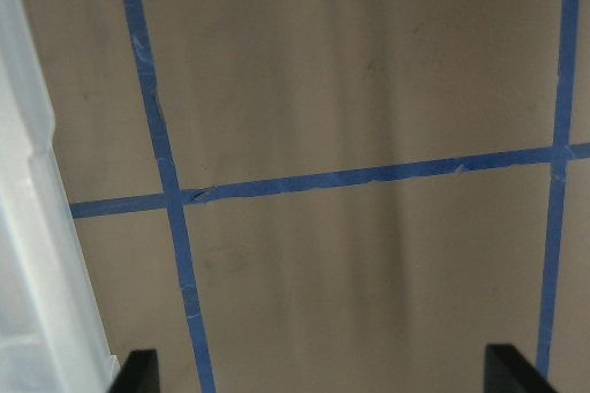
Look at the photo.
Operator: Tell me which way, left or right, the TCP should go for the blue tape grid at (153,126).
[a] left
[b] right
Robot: a
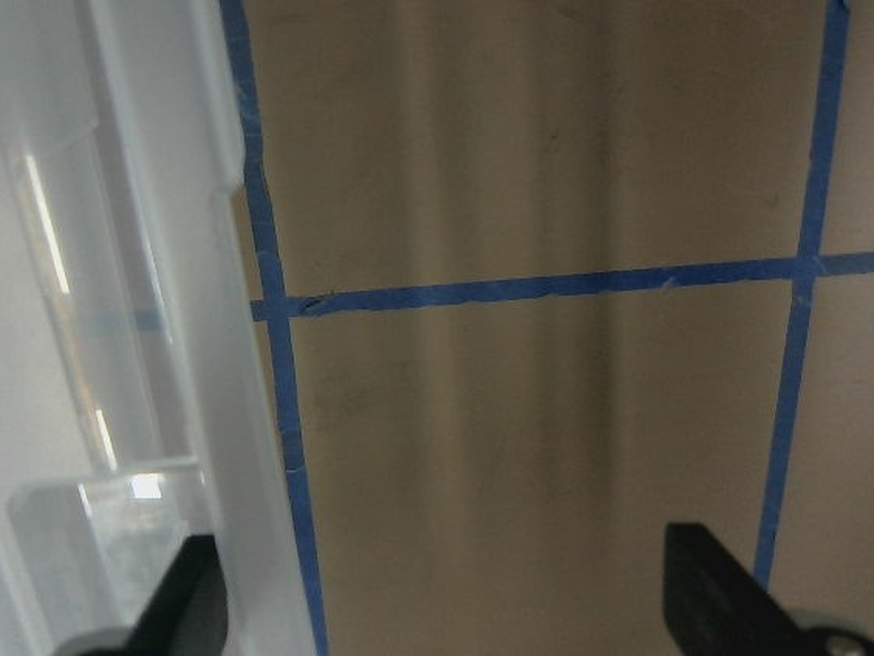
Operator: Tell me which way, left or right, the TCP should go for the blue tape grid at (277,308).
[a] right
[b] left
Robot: b
